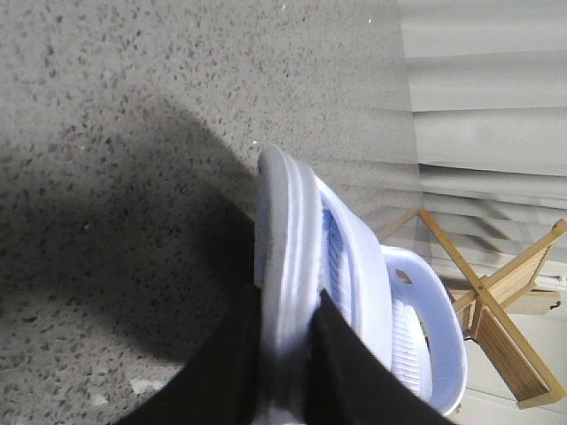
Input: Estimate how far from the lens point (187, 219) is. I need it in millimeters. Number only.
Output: 188
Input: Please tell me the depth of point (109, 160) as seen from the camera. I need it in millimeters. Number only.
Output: 145
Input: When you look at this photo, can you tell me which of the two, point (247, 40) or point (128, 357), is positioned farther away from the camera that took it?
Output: point (247, 40)
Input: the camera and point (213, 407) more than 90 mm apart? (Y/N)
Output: N.
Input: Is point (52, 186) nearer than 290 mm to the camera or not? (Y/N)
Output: Y.
